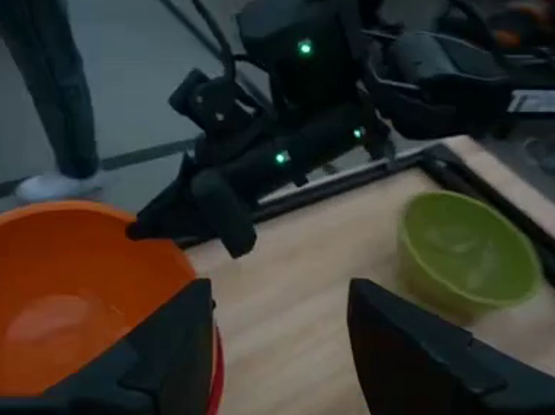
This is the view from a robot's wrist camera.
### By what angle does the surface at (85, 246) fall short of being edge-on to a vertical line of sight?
18 deg

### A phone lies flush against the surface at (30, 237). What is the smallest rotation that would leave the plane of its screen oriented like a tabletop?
77 deg

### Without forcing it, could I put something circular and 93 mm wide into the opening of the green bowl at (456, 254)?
yep

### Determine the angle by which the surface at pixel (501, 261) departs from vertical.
42 deg

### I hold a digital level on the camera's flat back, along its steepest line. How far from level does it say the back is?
47 deg

